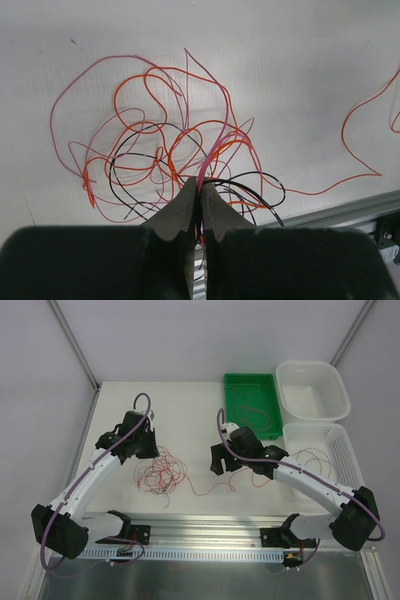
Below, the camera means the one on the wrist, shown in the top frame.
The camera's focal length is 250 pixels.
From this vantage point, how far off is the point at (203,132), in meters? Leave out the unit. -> 0.311
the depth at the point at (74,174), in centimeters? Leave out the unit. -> 28.9
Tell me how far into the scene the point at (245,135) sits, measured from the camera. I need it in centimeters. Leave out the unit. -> 32.6
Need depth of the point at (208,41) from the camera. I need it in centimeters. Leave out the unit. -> 28.1
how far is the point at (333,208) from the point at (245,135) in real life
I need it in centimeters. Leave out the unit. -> 22.1
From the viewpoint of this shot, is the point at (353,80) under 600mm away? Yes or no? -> yes
